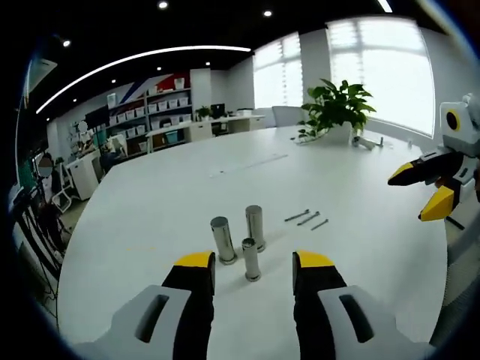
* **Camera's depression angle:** 25°
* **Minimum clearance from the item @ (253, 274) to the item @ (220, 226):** 2.5 cm
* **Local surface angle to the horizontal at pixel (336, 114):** 68°
